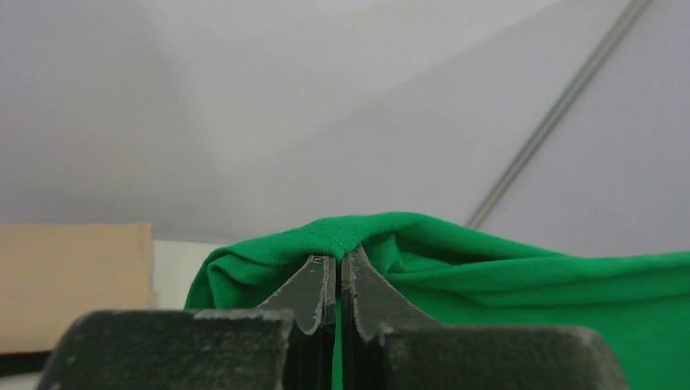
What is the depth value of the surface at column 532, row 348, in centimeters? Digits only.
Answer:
3.3
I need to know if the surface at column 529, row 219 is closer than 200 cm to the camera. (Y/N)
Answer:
Y
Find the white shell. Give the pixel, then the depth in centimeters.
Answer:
not found
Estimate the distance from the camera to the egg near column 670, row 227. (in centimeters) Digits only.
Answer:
not in this picture
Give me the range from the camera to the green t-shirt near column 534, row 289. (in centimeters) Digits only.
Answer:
17.9
